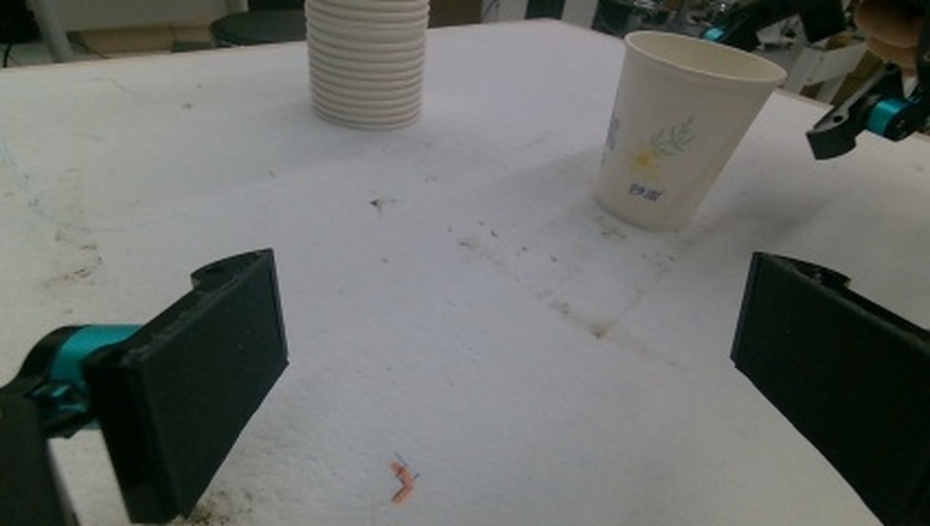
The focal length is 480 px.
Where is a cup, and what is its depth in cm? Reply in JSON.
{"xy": [696, 86], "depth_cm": 19.7}
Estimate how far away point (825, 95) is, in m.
2.835
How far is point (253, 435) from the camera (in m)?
0.128
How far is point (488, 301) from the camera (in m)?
0.186
